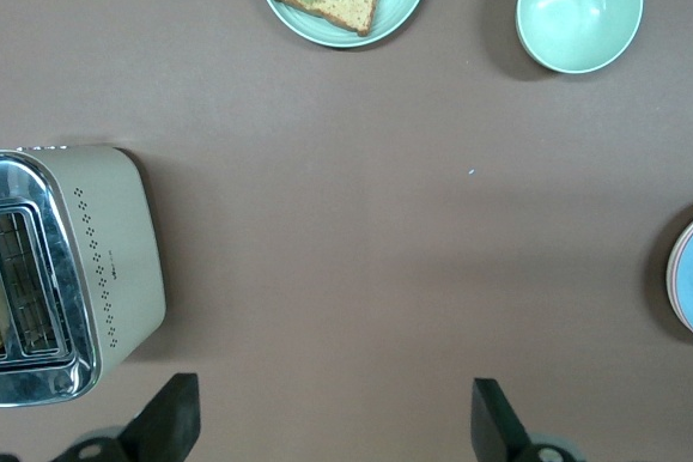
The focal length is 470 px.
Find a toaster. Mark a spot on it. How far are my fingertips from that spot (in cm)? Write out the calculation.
Where the fingertips would meet: at (336, 403), depth: about 16.4 cm
Toaster: at (72, 291), depth: about 43.6 cm
Forward = object depth - fingertip depth = 43.6 - 16.4 = 27.2 cm
Right of the fingertips: about -26.7 cm
Down from the fingertips: about -0.2 cm
Distance = sqrt(forward^2 + right^2 + down^2) = sqrt(27.2^2 + (-26.7)^2 + (-0.2)^2) = 38.1 cm
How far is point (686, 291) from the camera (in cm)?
58.3
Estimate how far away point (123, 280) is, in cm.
50.4
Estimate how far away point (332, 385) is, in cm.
64.0
